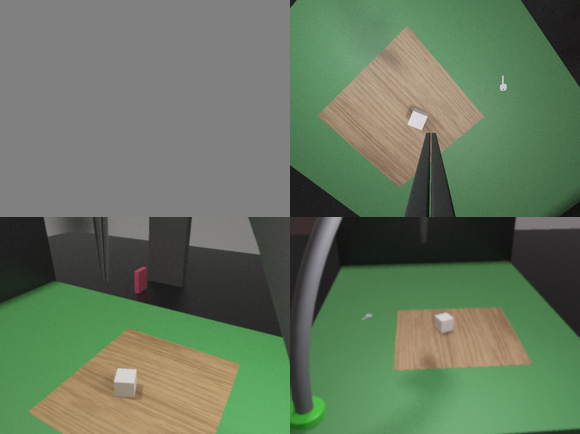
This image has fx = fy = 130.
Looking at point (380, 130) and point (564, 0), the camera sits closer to point (380, 130).
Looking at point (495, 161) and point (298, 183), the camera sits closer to point (495, 161).
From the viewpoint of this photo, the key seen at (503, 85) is 415 mm away.
